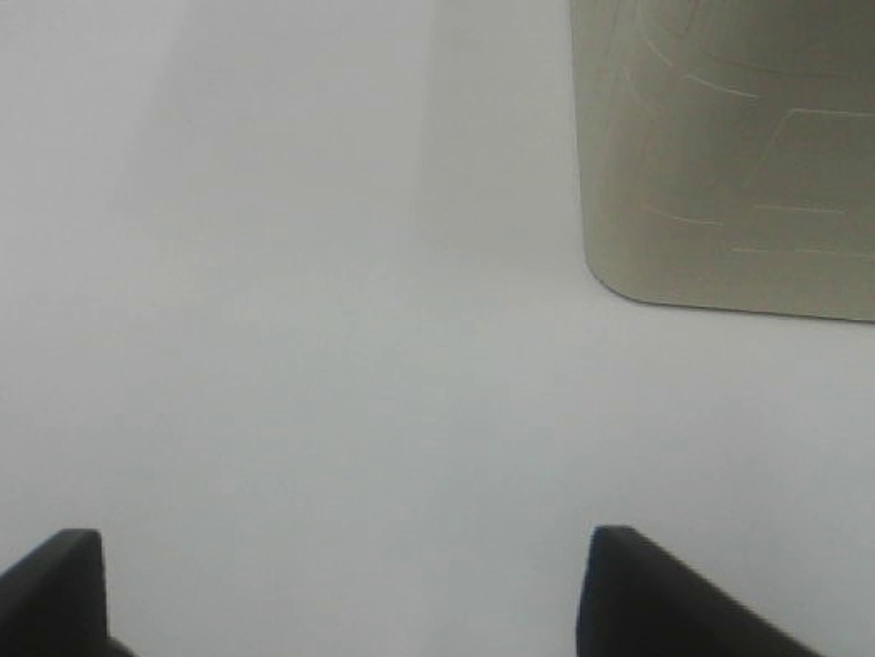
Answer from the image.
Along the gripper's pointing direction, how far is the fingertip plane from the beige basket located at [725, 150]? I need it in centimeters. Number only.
21.3
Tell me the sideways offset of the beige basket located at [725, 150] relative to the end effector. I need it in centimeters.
14.5 to the right
